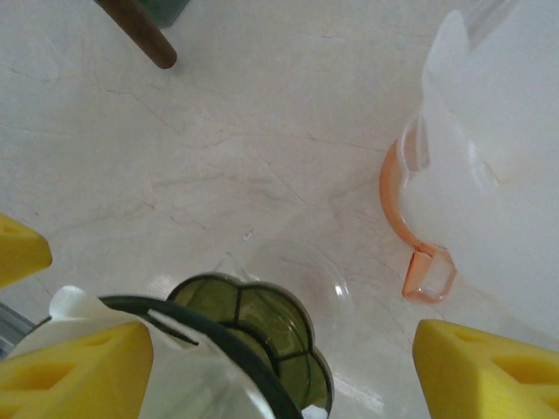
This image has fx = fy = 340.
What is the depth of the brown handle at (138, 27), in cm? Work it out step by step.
Physical span: about 1.9 cm
Opposite edges: (130, 36), (149, 17)
Span in the image = sqrt((149 - 130)^2 + (36 - 17)^2) = 27 px
Depth = focal length * physical span / span in the image = 340 * 1.9 / 27 = 23.9 cm
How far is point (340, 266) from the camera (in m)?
0.262
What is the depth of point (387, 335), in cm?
25.4
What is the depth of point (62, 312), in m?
0.077
